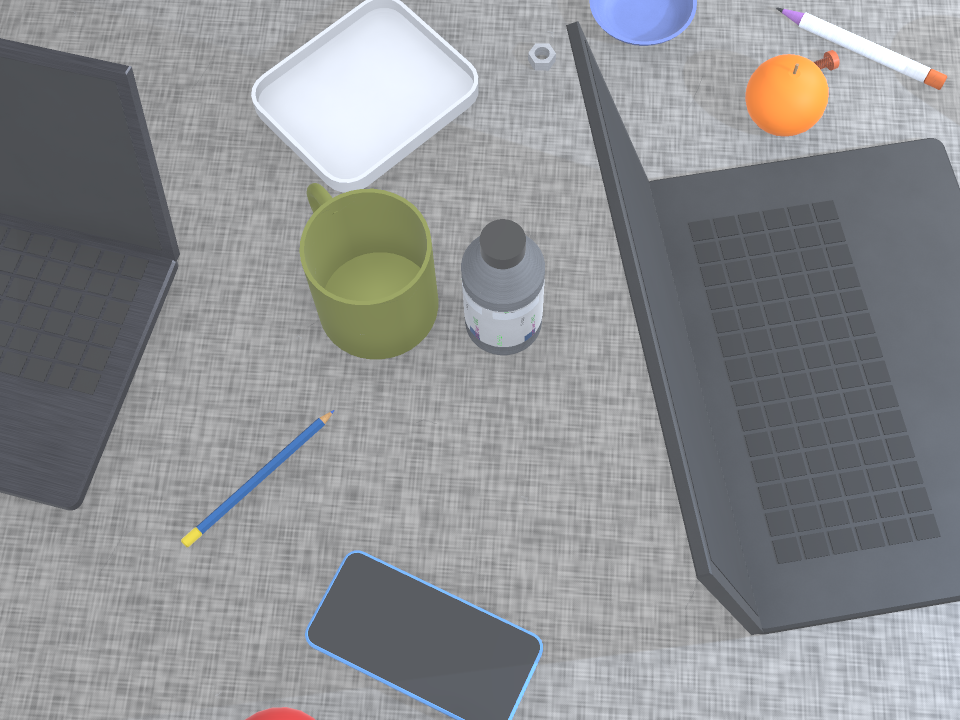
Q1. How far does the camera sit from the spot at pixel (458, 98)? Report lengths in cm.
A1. approximately 99.2 cm

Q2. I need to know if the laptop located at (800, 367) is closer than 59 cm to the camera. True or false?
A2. false

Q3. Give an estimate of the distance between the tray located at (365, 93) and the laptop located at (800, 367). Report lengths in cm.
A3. approximately 40.2 cm

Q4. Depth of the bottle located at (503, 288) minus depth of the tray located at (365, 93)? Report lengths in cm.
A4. approximately -17.5 cm

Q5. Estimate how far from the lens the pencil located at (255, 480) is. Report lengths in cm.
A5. approximately 86.5 cm

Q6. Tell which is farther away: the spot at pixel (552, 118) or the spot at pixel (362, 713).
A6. the spot at pixel (552, 118)

